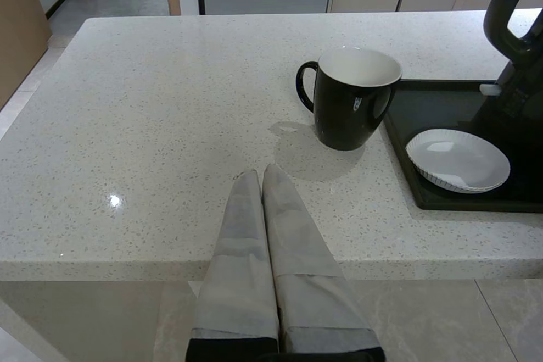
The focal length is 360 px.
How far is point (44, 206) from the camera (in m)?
0.401
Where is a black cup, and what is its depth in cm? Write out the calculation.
Position in the image: (352, 115)
Endpoints: (319, 139), (361, 49)
Size in pixels = sqrt((361 - 319)^2 + (139 - 49)^2) = 99 px
Physical size: about 11.6 cm
Depth = focal length * physical size / size in pixels = 360 * 11.6 / 99 = 42.2 cm
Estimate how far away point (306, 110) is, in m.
0.509
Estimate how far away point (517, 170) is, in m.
0.406
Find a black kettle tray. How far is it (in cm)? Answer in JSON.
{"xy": [436, 104], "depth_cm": 49.7}
